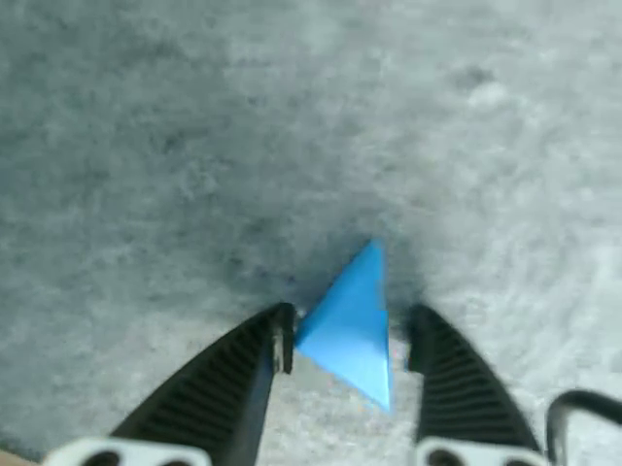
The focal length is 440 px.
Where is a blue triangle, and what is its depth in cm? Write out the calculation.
Pixel: (355, 306)
Endpoints: (296, 330), (388, 324)
Size in the image = sqrt((388 - 296)^2 + (330 - 324)^2) = 92 px
True size ≈ 2.3 cm
Distance from the camera = focal length * true size / size in the image = 440 * 2.3 / 92 = 11.0 cm
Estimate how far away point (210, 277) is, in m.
0.11
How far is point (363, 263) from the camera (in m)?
0.11
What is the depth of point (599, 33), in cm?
9.9
